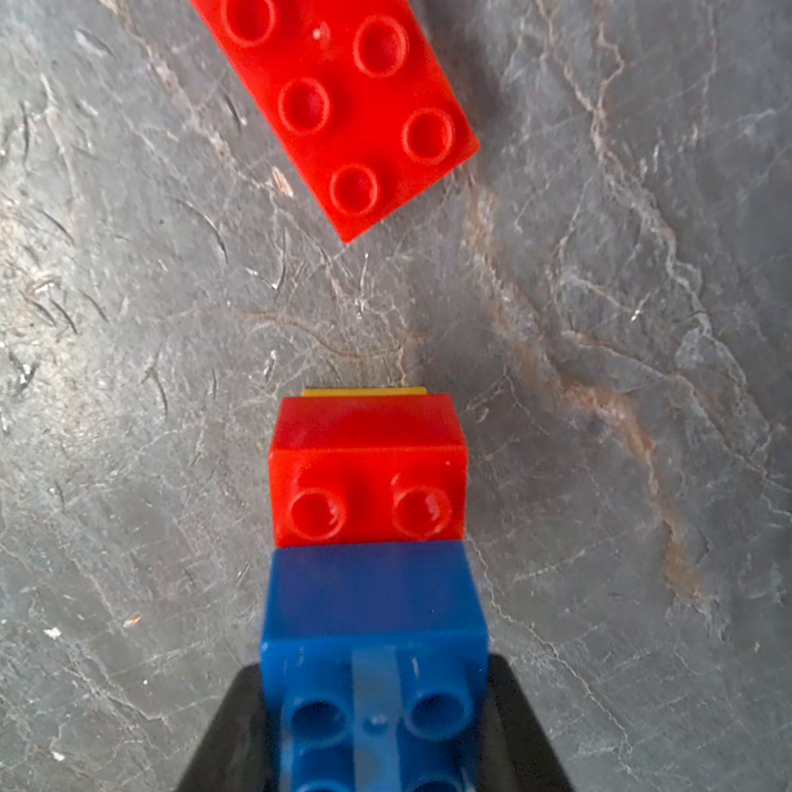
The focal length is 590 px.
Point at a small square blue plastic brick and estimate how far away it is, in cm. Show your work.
Pixel: (374, 635)
Edge pixels: (263, 688), (486, 677)
Apparent size = sqrt((486 - 263)^2 + (688 - 677)^2) = 223 px
Physical size: about 3.1 cm
Distance from the camera = focal length * physical size / apparent size = 590 * 3.1 / 223 = 8.2 cm
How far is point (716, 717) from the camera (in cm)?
20.0
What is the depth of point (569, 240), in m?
0.137
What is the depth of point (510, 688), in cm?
8.7
